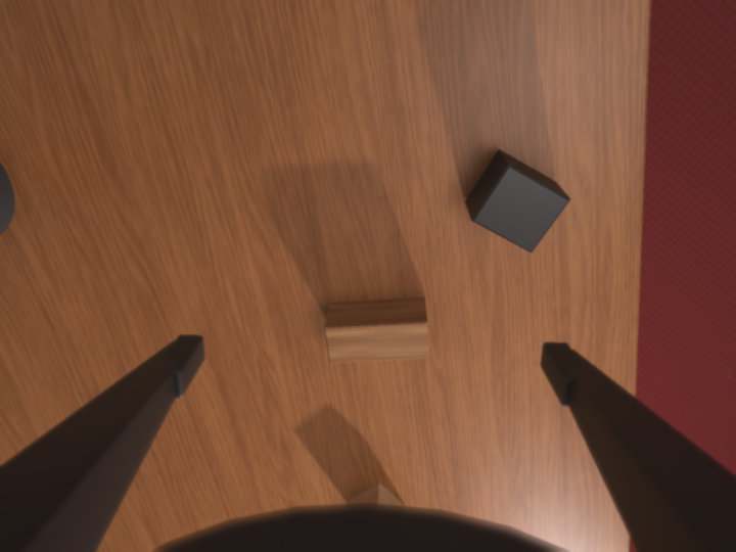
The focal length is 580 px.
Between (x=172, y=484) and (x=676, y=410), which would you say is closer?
(x=172, y=484)

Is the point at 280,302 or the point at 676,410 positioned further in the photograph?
the point at 676,410

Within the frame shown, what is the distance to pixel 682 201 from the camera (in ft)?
4.412

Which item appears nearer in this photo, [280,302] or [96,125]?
[96,125]

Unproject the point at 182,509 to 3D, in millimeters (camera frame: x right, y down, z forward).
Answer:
(-177, 223, 552)

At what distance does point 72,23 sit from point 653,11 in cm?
117.9

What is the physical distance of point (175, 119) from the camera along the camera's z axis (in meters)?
0.393

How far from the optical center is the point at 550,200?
0.360 m

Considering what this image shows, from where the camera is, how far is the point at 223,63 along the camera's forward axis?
376mm

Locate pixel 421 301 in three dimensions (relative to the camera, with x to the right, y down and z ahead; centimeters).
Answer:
(4.0, 1.9, 43.4)

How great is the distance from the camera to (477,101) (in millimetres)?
378

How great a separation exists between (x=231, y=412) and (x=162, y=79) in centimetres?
27.4

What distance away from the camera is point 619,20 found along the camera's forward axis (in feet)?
1.159

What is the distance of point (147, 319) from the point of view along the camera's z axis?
0.463 metres

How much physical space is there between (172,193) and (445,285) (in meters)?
0.210

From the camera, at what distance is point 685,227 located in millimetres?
1371

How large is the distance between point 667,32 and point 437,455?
1.103m
